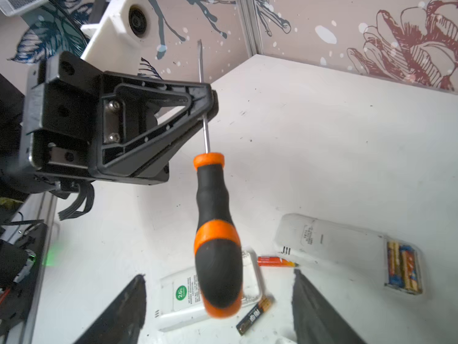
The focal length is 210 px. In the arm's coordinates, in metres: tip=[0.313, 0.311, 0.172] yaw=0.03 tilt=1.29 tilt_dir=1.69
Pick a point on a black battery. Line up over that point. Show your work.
Black battery: pixel (254, 315)
Going straight down, the gripper lands at: (217, 283)
Error right in the image ≈ -0.006 m (measured in the arm's xy plane; from this camera angle, the point appears right of the landing spot)
Error up in the image ≈ 0.021 m (measured in the arm's xy plane; from this camera angle, the point appears below the landing spot)
Image right, in the arm's axes = (cos(yaw), sin(yaw)) = (cos(0.03), sin(0.03)) = (1.000, 0.030)
Image up, in the arm's axes = (-sin(yaw), cos(yaw)) = (-0.030, 1.000)
Move = error right · image right + error up · image up = -0.006 · (1.000, 0.030) + 0.021 · (-0.030, 1.000) = (-0.007, 0.021) m
New position = tip + move = (0.313, 0.311) + (-0.007, 0.021) = (0.306, 0.332) m
Length of the move = √((-0.007)² + 0.021²) = 0.022 m
Already lined up (within 0.02 m)? 0.022 ≥ 0.02, so no
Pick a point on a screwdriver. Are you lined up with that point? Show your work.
Screwdriver: pixel (215, 239)
Going straight down, the gripper lands at: (217, 283)
Error right in the image ≈ 0.001 m
Error up in the image ≈ 0.016 m
Image right, in the arm's axes = (cos(yaw), sin(yaw)) = (cos(0.03), sin(0.03)) = (1.000, 0.030)
Image up, in the arm's axes = (-sin(yaw), cos(yaw)) = (-0.030, 1.000)
Move = error right · image right + error up · image up = 0.001 · (1.000, 0.030) + 0.016 · (-0.030, 1.000) = (0.001, 0.016) m
New position = tip + move = (0.313, 0.311) + (0.001, 0.016) = (0.314, 0.327) m
Length of the move = √(0.001² + 0.016²) = 0.016 m
Lined up (within 0.02 m)? 0.016 < 0.02, so yes
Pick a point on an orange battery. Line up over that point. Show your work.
Orange battery: pixel (276, 261)
Going straight down, the gripper lands at: (217, 283)
Error right in the image ≈ 0.026 m
Error up in the image ≈ 0.069 m
Image right, in the arm's axes = (cos(yaw), sin(yaw)) = (cos(0.03), sin(0.03)) = (1.000, 0.030)
Image up, in the arm's axes = (-sin(yaw), cos(yaw)) = (-0.030, 1.000)
Move = error right · image right + error up · image up = 0.026 · (1.000, 0.030) + 0.069 · (-0.030, 1.000) = (0.024, 0.070) m
New position = tip + move = (0.313, 0.311) + (0.024, 0.070) = (0.337, 0.381) m
Length of the move = √(0.024² + 0.070²) = 0.074 m
Already lined up (within 0.02 m)? 0.074 ≥ 0.02, so no
